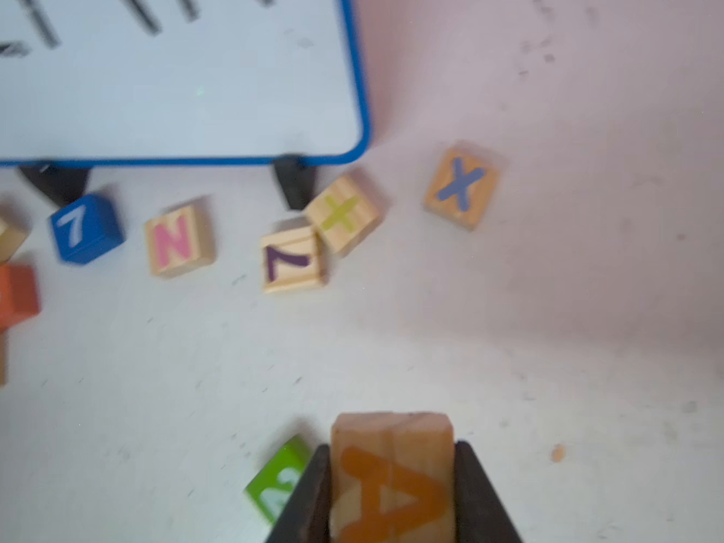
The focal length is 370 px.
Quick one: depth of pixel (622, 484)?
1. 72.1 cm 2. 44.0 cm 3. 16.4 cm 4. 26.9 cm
3
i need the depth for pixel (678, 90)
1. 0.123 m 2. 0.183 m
2
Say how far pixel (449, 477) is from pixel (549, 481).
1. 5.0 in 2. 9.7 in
1
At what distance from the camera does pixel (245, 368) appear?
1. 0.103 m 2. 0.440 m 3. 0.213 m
3
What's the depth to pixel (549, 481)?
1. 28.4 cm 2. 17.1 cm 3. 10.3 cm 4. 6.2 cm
2
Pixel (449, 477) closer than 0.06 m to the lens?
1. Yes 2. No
2
